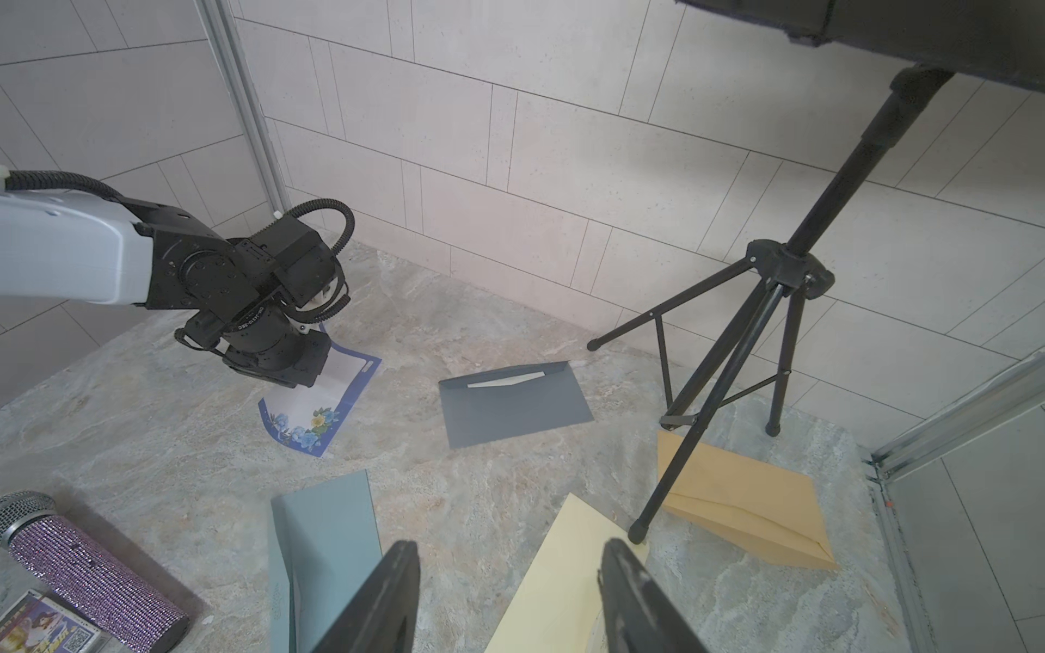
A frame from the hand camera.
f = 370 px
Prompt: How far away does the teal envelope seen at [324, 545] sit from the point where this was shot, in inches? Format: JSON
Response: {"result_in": 16.2}

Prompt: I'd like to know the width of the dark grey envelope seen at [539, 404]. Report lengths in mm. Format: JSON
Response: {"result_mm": 110}

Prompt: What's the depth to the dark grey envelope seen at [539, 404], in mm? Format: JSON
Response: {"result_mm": 566}

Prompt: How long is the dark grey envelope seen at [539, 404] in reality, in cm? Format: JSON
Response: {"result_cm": 22.0}

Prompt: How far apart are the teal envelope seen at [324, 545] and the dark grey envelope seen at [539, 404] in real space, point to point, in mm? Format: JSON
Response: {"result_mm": 323}

